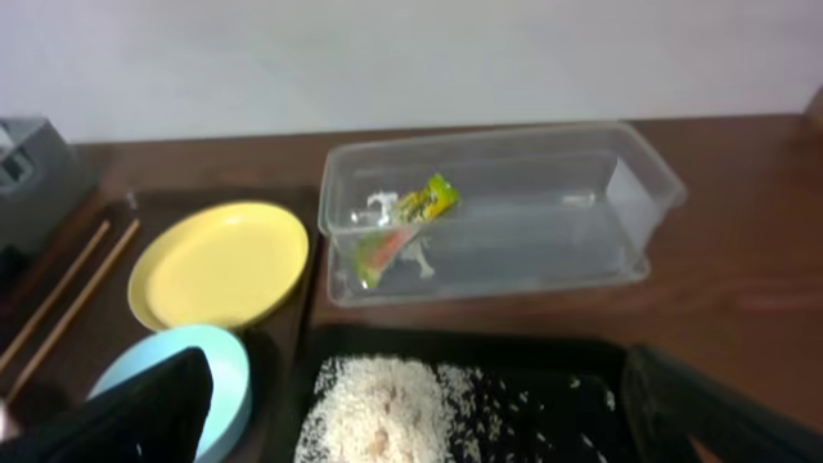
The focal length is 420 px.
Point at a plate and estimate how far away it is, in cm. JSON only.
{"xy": [215, 274], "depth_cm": 45.1}
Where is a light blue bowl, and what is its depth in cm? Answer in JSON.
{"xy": [226, 358], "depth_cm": 35.0}
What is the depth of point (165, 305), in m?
0.423
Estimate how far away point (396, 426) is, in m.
0.322
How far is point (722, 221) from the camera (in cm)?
46.6
